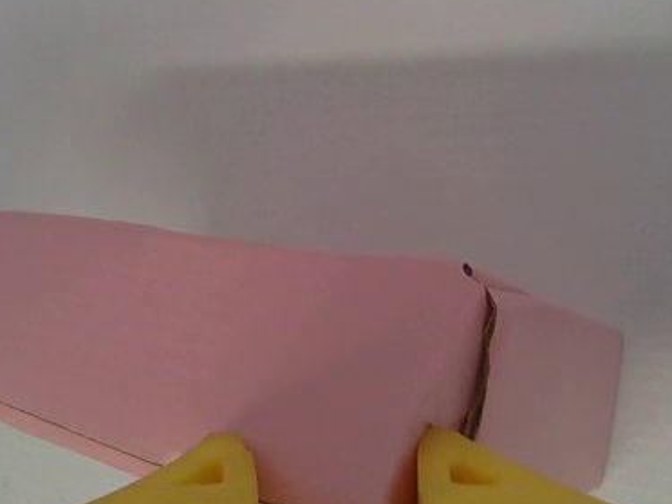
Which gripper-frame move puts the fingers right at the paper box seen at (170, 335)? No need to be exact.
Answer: 3 cm to the left, 0 cm up and 2 cm forward
